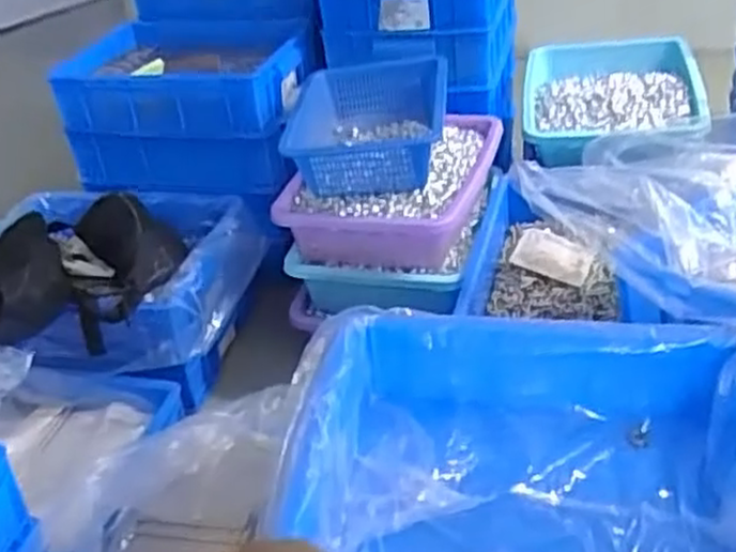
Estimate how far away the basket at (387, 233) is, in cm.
127.4
